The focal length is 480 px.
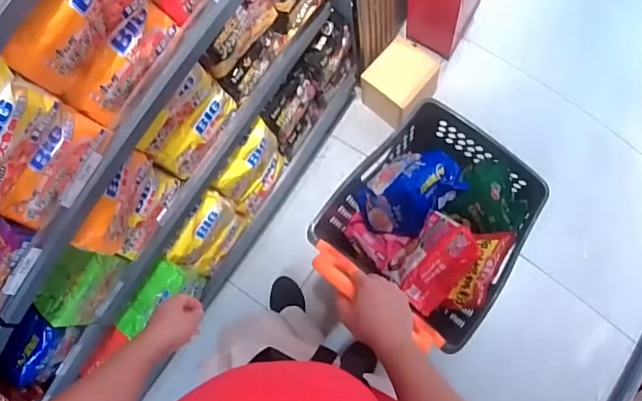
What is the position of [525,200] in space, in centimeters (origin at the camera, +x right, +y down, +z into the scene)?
(50.3, -0.2, 110.3)

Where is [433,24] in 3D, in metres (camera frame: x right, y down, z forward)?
(0.382, -0.552, 1.456)

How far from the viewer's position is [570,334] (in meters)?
1.338

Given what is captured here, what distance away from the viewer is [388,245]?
1073 mm

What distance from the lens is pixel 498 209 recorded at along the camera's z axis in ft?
3.457

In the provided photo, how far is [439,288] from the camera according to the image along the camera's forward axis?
38.53 inches

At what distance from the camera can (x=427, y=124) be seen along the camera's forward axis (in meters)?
1.154

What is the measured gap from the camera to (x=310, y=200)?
59.92 inches

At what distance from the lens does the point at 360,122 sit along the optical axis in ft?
5.141

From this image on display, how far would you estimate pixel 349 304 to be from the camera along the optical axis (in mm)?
671

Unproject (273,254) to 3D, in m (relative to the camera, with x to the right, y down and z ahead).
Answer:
(-0.148, 0.169, 1.507)

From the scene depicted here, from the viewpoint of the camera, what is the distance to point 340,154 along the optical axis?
61.27 inches
